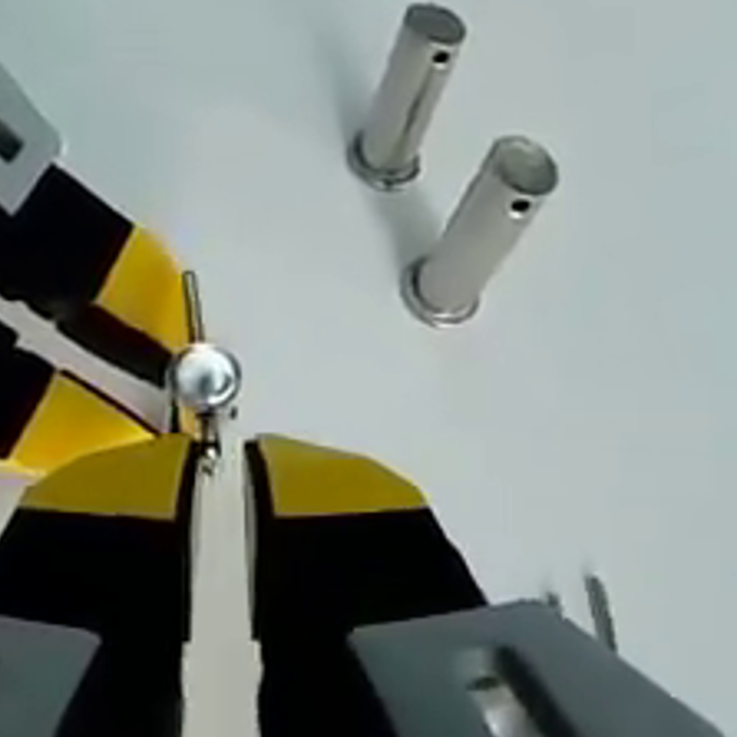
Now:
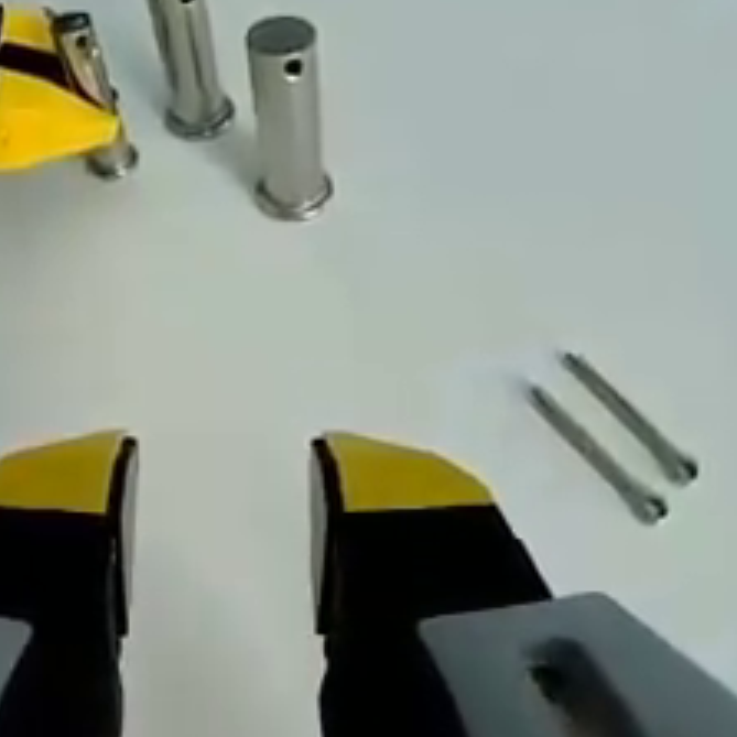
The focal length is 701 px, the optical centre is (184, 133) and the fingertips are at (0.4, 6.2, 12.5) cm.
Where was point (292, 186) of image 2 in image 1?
[444, 292]
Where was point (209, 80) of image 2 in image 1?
[413, 137]
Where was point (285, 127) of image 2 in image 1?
[477, 244]
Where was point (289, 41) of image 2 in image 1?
[527, 175]
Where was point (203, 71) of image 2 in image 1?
[413, 125]
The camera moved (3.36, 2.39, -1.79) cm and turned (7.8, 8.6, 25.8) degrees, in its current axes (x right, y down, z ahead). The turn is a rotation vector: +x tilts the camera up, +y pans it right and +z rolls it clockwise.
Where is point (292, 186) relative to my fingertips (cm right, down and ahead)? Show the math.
Match in image 1: (444, 292)
Lens distortion: too large to triangulate
Estimated depth ≈ 21.5 cm
Right of the camera = (x - centre x) × depth / focal length = (292 - 184) × 21.5 / 701 = 3.3 cm
Down from the camera = (y - centre y) × depth / focal length = (186 - 133) × 21.5 / 701 = 1.6 cm
Offset = (right, down, depth) - fingertips = (3.3, 1.6, 21.5) - (0.4, 6.2, 12.5) = (2.9, -4.6, 9.0) cm
Between the fingers? no
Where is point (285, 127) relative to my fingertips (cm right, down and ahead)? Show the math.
Match in image 1: (477, 244)
Lens distortion: too large to triangulate
Estimated depth ≈ 20.0 cm
Right of the camera = (x - centre x) × depth / focal length = (285 - 184) × 20.0 / 701 = 2.9 cm
Down from the camera = (y - centre y) × depth / focal length = (127 - 133) × 20.0 / 701 = -0.2 cm
Offset = (right, down, depth) - fingertips = (2.9, -0.2, 20.0) - (0.4, 6.2, 12.5) = (2.5, -6.4, 7.5) cm
Between the fingers? no
